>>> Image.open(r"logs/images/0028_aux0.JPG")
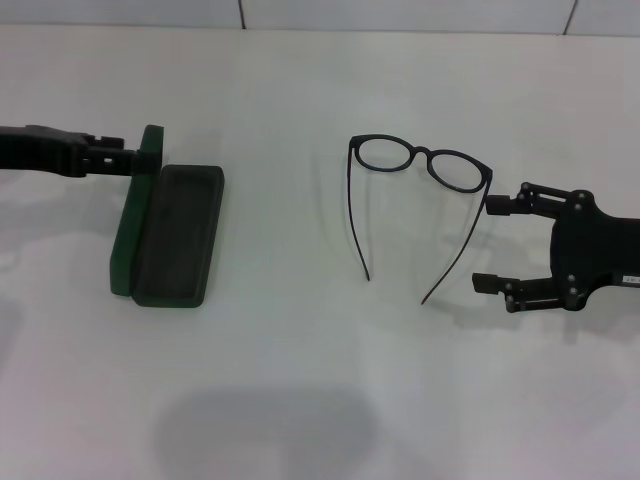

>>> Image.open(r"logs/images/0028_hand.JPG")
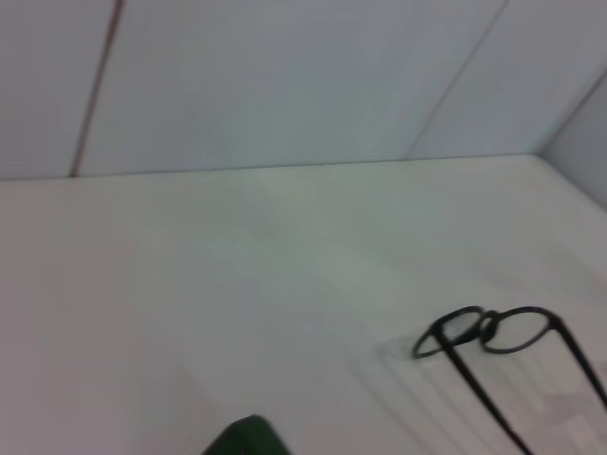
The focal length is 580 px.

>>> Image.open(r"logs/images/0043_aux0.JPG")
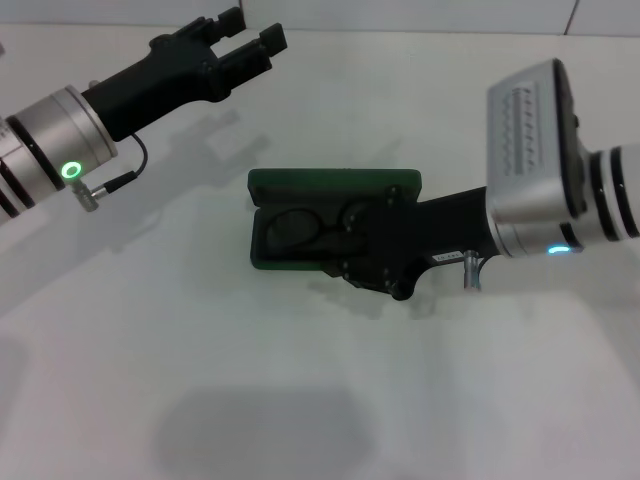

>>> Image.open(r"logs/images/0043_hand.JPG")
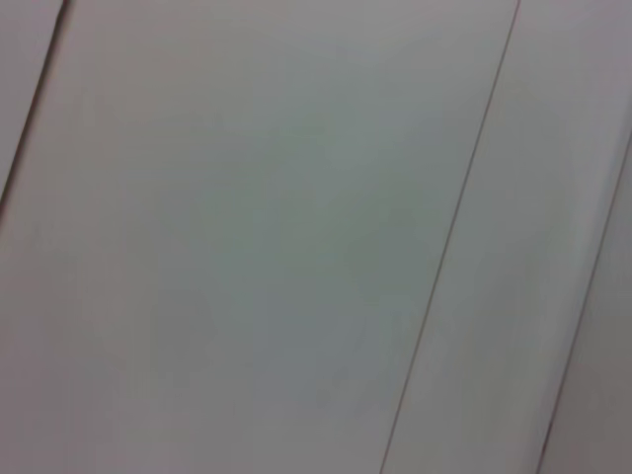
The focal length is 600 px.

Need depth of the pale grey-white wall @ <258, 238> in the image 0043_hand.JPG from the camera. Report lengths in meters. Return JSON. {"answer_m": 0.386}
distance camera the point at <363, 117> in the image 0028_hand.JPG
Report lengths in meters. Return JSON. {"answer_m": 0.554}
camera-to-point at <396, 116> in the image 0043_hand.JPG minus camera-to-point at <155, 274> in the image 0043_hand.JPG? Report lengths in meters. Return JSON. {"answer_m": 0.127}
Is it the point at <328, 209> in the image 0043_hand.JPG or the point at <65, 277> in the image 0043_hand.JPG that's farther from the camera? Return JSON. {"answer": "point at <328, 209> in the image 0043_hand.JPG"}
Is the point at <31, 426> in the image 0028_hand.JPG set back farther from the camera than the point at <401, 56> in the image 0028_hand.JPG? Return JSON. {"answer": false}
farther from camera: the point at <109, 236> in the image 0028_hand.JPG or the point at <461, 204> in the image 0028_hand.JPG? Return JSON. {"answer": "point at <461, 204> in the image 0028_hand.JPG"}
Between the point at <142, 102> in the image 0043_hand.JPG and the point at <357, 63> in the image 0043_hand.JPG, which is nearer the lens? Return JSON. {"answer": "point at <142, 102> in the image 0043_hand.JPG"}
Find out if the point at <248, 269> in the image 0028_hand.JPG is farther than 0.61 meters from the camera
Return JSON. {"answer": false}
